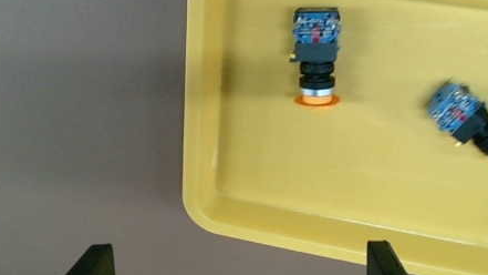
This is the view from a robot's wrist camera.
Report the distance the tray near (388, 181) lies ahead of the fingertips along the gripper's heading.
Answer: 22.1 cm ahead.
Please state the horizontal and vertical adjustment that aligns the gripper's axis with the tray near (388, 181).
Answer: Shift 12.2 cm to the right and 4.6 cm down.
